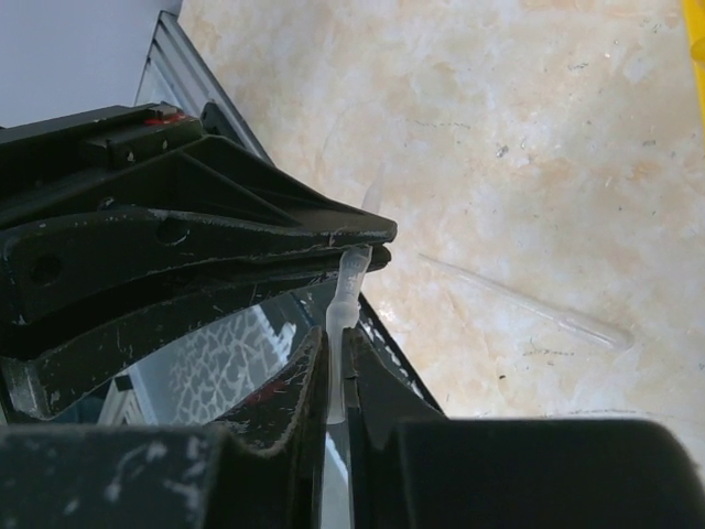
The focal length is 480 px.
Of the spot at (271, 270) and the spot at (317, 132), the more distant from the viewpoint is the spot at (317, 132).
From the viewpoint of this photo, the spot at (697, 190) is 0.237 meters away.
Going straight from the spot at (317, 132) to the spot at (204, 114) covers 0.201 meters.
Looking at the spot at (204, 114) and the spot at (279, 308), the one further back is the spot at (204, 114).
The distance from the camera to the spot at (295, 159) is 0.471 meters.
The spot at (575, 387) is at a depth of 0.285 meters.
